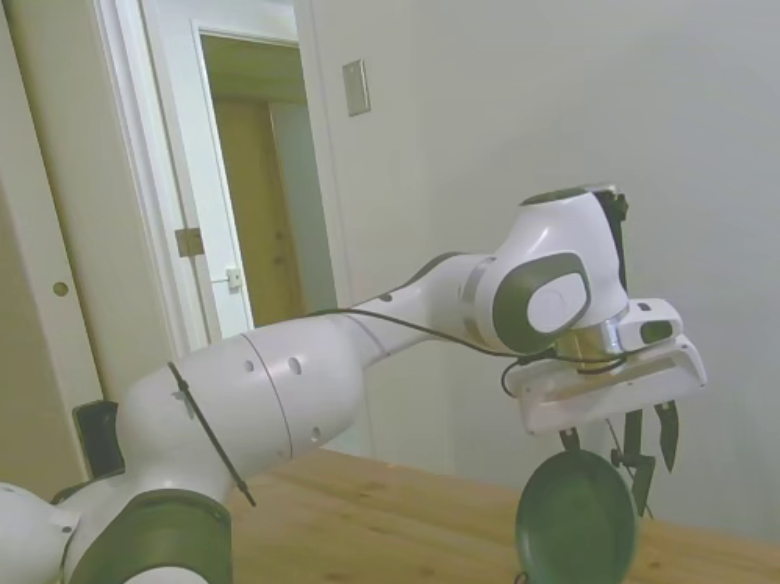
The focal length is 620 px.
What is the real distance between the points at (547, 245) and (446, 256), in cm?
12.9
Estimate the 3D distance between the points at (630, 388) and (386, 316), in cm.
27.4
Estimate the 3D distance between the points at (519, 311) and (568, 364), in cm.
13.3
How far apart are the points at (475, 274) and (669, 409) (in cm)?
27.6
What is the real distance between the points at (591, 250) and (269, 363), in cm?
32.5
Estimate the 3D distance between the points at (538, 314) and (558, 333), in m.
0.028
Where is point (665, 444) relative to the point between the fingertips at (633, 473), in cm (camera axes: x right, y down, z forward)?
2.1, -3.9, -3.5
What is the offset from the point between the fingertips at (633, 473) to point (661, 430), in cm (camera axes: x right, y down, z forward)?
1.4, -5.5, -4.2
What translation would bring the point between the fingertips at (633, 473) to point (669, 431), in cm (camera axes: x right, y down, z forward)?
2.3, -5.4, -4.2
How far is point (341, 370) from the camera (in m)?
0.478
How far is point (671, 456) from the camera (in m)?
0.696
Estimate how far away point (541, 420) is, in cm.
68.9
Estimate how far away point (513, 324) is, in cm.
54.7
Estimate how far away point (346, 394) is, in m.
0.482
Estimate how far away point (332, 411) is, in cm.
47.4
